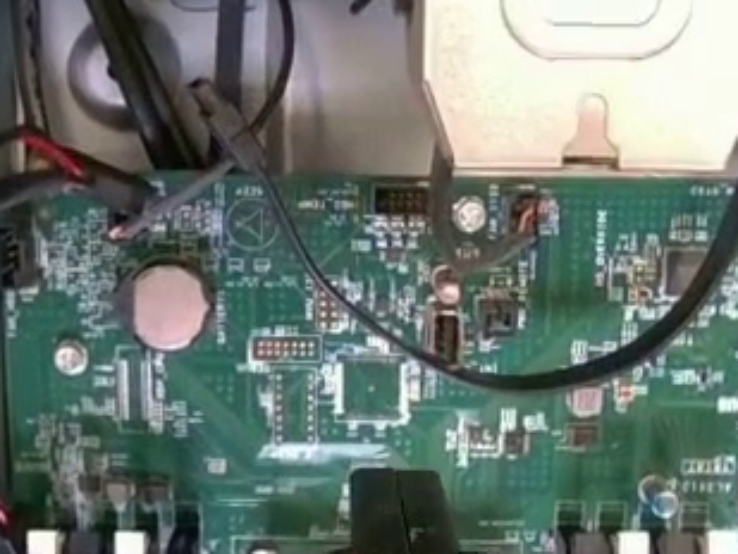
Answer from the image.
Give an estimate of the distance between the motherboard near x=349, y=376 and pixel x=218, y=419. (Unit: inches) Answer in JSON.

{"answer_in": 1.3}

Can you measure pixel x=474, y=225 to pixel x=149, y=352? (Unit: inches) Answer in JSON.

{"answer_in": 3.3}

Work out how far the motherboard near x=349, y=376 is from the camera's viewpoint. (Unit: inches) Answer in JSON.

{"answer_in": 9.0}

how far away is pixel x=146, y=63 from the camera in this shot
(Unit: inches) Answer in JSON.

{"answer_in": 8.7}

